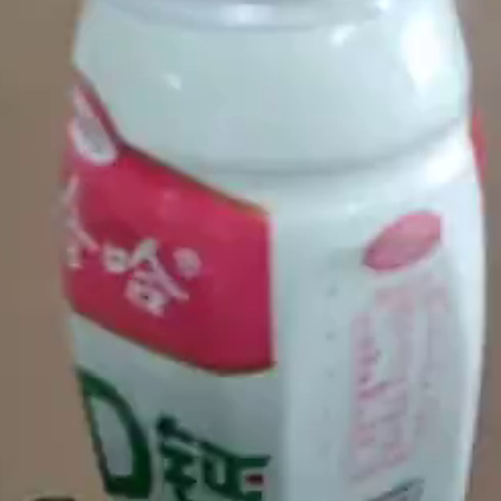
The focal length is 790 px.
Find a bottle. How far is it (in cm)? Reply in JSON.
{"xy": [272, 201], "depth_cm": 8.0}
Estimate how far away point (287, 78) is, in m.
0.077
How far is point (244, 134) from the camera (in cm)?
7.8
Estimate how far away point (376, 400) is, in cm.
9.8
